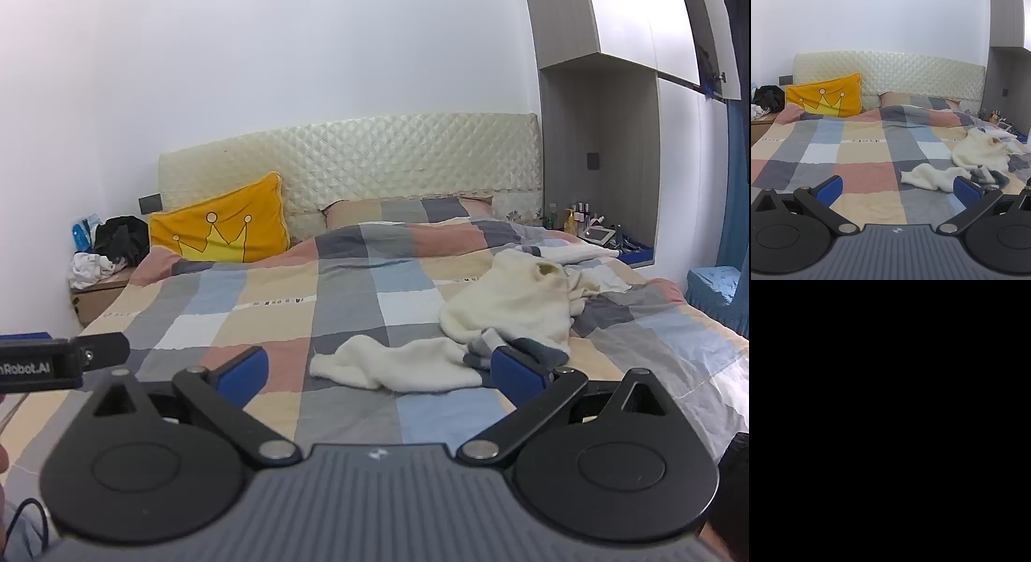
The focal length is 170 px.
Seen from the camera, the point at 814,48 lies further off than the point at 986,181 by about seven hundred forty millimetres.
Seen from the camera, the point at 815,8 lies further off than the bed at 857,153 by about three hundred fifty-nine millimetres.
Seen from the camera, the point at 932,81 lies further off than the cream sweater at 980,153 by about six hundred ninety-eight millimetres.
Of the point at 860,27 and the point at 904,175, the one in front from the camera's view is the point at 904,175.
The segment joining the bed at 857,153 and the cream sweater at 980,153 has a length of five hundred seventy-nine millimetres.
